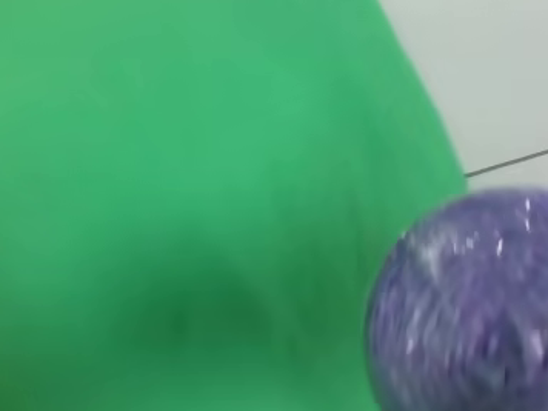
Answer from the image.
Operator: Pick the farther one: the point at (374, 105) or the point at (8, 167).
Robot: point at (374, 105)
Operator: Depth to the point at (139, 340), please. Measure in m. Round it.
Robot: 0.44
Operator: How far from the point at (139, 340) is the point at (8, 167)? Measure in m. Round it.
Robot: 0.10
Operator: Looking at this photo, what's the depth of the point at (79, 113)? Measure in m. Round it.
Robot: 0.45
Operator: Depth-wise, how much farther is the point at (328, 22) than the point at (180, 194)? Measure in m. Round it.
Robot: 0.12
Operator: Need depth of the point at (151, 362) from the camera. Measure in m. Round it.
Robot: 0.45
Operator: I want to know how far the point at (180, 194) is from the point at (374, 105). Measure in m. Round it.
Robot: 0.19
